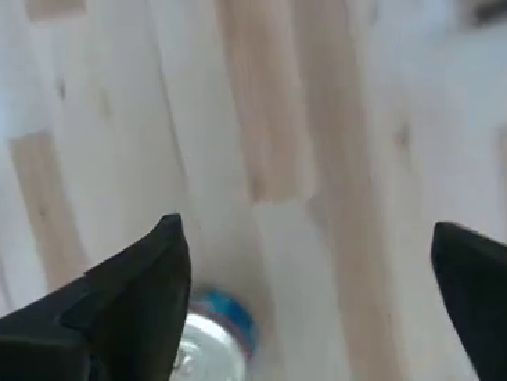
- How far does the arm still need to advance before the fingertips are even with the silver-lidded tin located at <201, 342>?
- About 13 cm.
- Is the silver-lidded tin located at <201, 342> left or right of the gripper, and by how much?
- Left 6 cm.
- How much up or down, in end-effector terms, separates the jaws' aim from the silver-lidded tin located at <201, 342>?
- Down 15 cm.
